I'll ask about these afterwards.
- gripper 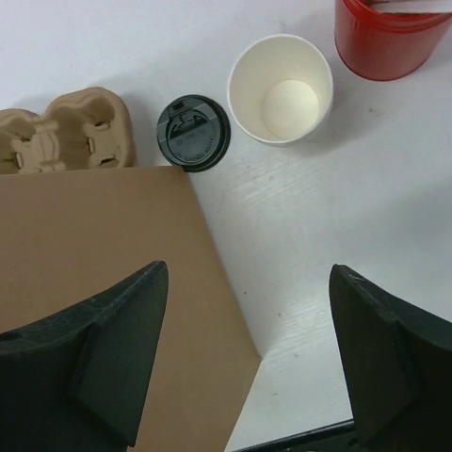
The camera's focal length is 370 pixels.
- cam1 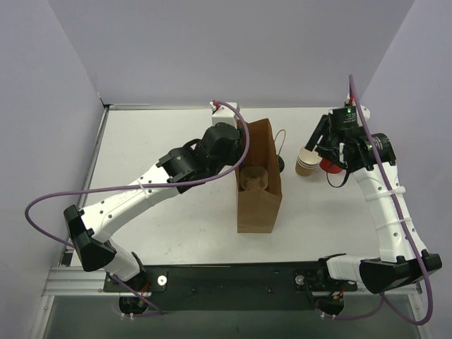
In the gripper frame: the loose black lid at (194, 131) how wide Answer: ~3.5 inches.
